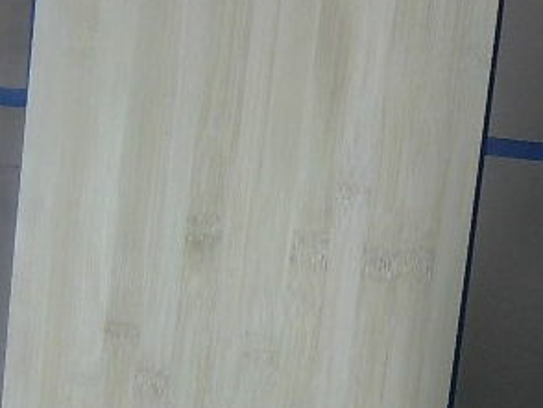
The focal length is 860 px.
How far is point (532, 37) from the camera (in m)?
0.46
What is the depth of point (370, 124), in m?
0.45
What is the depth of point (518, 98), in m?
0.46
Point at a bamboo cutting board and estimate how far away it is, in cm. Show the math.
Location: (253, 115)
Edges: (19, 216), (463, 268)
Apparent size = sqrt((463 - 19)**2 + (268 - 216)**2) = 447 px
Real size ~ 24.2 cm
Distance from the camera = focal length * real size / apparent size = 860 * 24.2 / 447 = 46.6 cm
